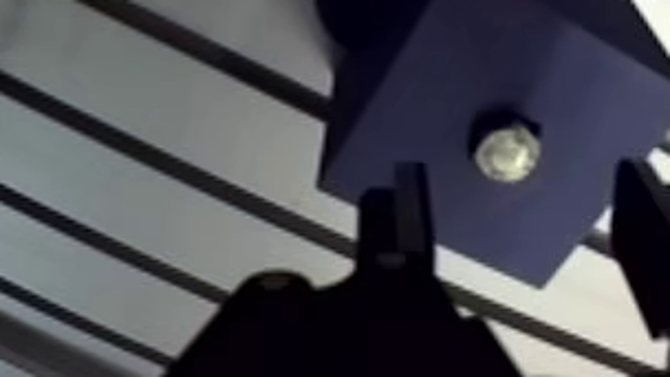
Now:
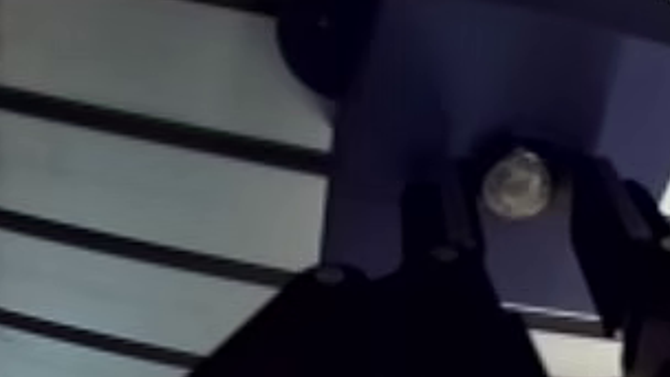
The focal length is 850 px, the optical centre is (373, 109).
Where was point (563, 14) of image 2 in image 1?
[584, 24]
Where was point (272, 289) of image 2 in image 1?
[232, 208]
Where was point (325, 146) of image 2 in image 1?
[326, 91]
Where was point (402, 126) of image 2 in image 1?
[430, 79]
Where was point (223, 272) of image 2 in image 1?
[193, 181]
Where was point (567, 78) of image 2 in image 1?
[573, 76]
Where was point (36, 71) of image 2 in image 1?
out of view
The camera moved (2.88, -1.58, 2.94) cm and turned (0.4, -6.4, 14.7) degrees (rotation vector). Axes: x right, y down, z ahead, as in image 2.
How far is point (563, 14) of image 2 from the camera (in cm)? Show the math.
Match in image 1: (584, 24)
Lens distortion: small
Without the rotation = (584, 24) rotated by (-0.4, 6.4, -14.7) degrees = (658, -38)
Shift in x = 658 − 563 = 95 px
Pixels from centre = 658 − 373 = 285 px
Depth = (focal length × move right − pixels from centre × move ahead) ÷ shift = (850 × 2.88 − 285 × 2.94) ÷ 95 = (2448 − 837.9) ÷ 95 = 1610.1 ÷ 95 = 16.9 cm
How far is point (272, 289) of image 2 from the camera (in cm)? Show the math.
Match in image 1: (232, 208)
Lens distortion: small
Without the rotation = (232, 208) rotated by (-0.4, 6.4, -14.7) degrees = (357, 233)
Shift in x = 357 − 272 = 85 px
Pixels from centre = 357 − 373 = -16 px
Depth = (focal length × move right − pixels from centre × move ahead) ÷ shift = (850 × 2.88 − (-16) × 2.94) ÷ 85 = (2448 − (-47.04)) ÷ 85 = 2495.04 ÷ 85 = 29.4 cm
